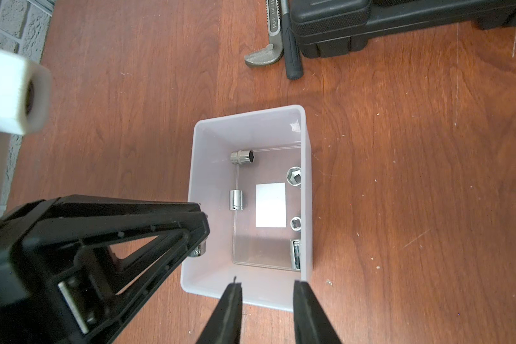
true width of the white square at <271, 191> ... 0.03 m.
